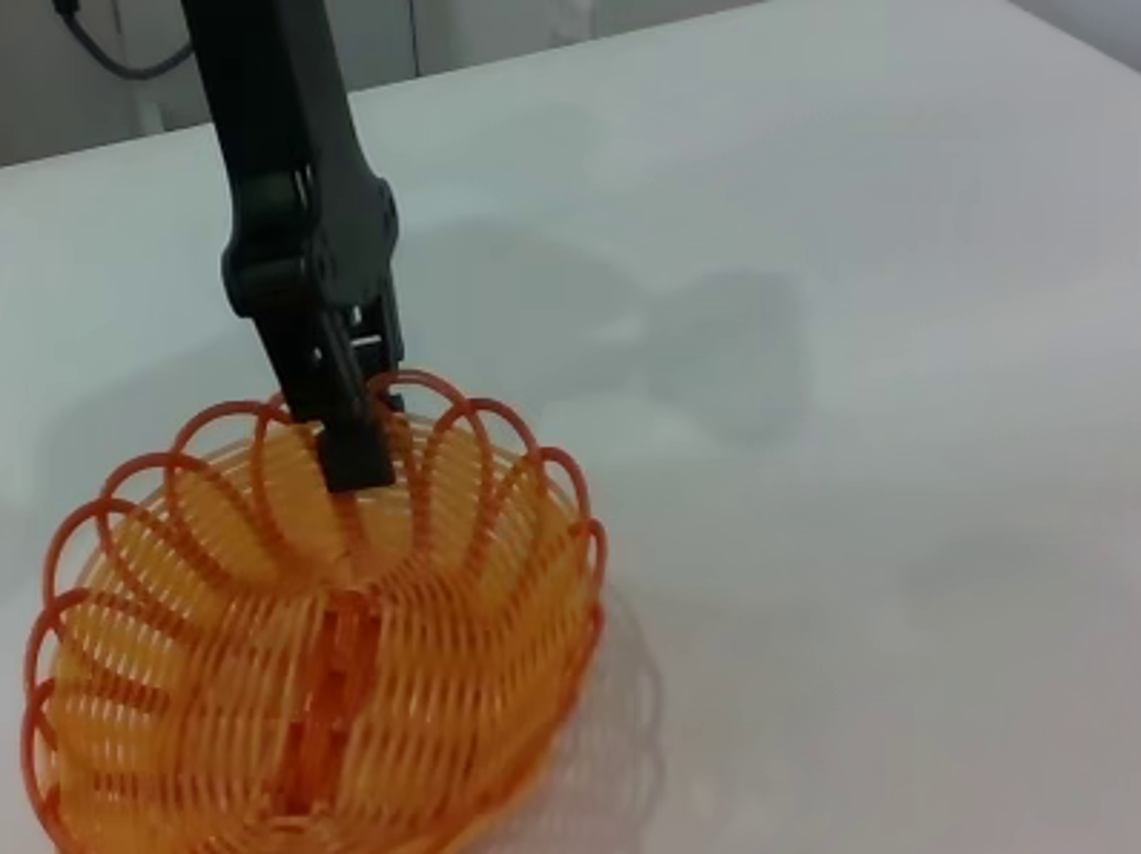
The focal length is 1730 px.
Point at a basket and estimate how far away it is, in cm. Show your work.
Pixel: (293, 686)
Opposite edges: (27, 712), (599, 608)
Span in pixels = sqrt((599 - 27)^2 + (712 - 608)^2) = 581 px
True span: about 14.7 cm
Depth = focal length * true span / span in pixels = 1730 * 14.7 / 581 = 43.8 cm
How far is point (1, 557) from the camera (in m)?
0.535
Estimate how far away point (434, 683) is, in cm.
45.0
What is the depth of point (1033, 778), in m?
0.431
